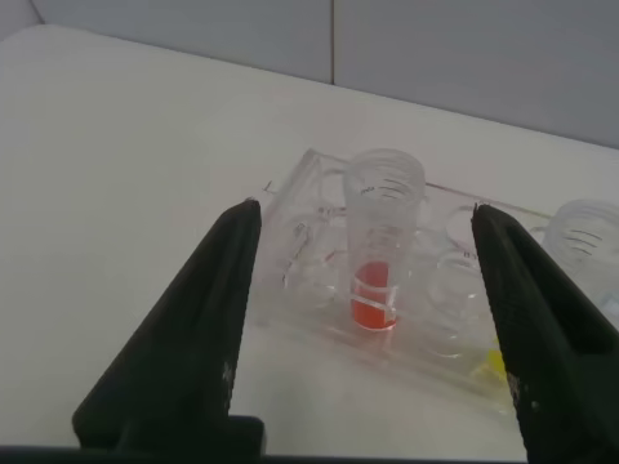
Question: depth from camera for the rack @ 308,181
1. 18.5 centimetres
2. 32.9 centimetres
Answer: 2.

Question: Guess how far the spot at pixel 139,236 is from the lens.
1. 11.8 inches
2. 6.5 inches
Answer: 1.

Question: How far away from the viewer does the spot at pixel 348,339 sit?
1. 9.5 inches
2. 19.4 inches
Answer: 1.

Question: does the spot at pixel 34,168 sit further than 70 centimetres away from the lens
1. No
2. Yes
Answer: 1.

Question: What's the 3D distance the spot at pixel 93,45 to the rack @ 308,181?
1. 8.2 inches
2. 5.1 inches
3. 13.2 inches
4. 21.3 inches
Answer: 3.

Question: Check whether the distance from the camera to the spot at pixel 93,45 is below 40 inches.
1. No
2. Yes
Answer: 2.

